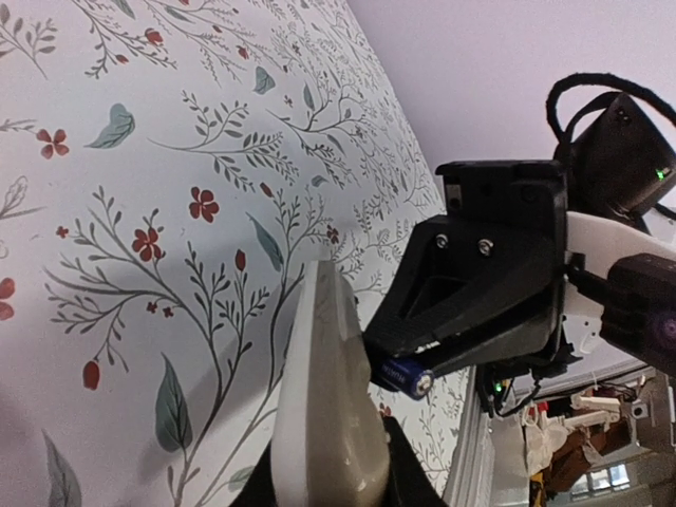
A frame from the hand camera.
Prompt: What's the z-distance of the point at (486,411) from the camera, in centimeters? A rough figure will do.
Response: 44 cm or so.

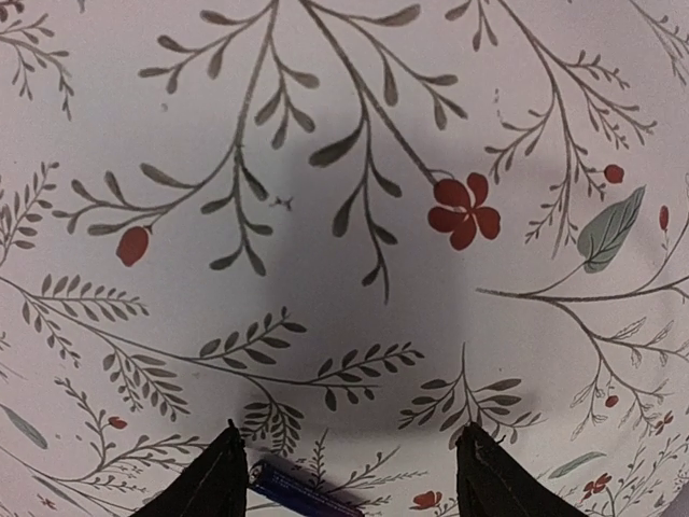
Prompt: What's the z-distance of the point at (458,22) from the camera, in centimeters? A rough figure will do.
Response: 7 cm or so.

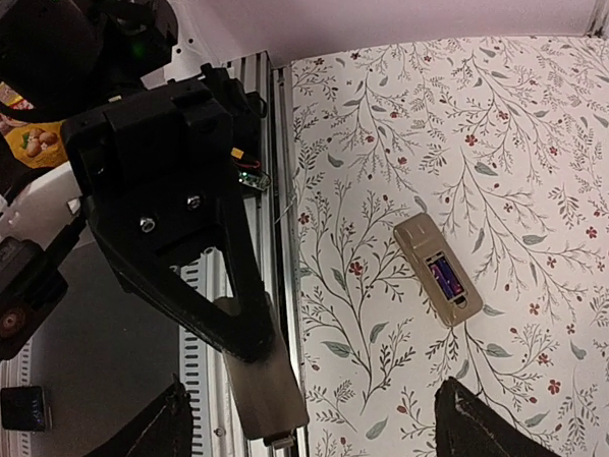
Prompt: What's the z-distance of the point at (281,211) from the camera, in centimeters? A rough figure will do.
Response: 45 cm or so.

